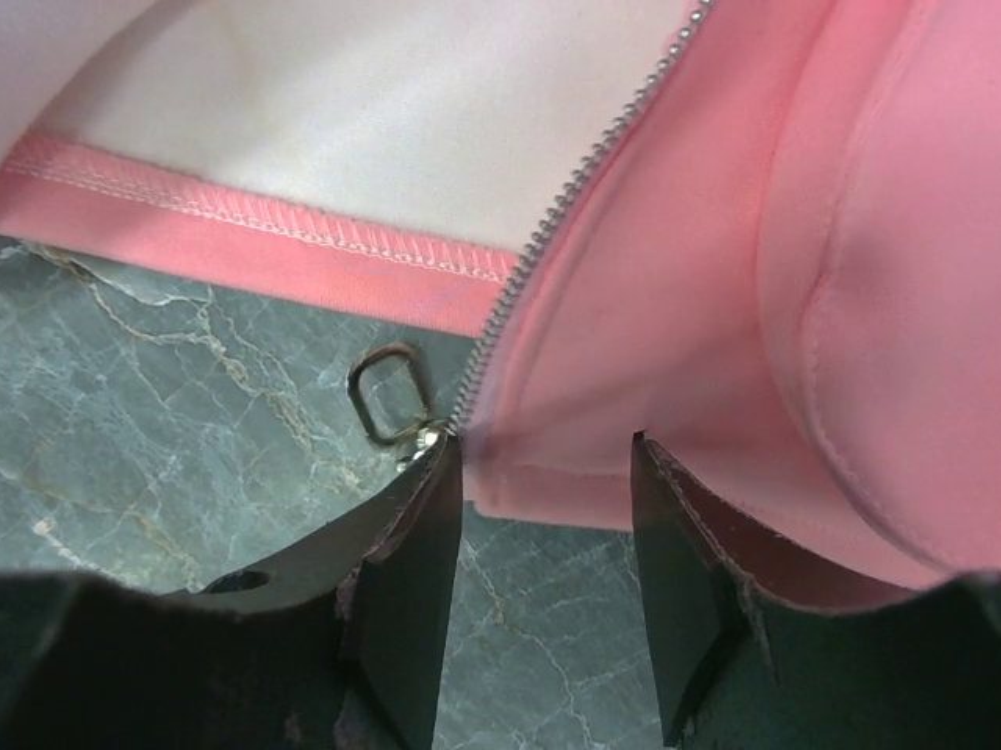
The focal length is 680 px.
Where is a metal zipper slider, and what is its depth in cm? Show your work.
Position in the image: (426, 422)
Edge pixels: (361, 421), (431, 389)
Apparent size = √((431 − 361)² + (421 − 389)²) = 77 px
True size ≈ 1.8 cm
Distance = focal length × true size ÷ apparent size = 680 × 1.8 ÷ 77 = 15.9 cm
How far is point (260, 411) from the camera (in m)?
0.156
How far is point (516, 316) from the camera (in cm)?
14.2
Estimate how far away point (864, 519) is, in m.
0.160
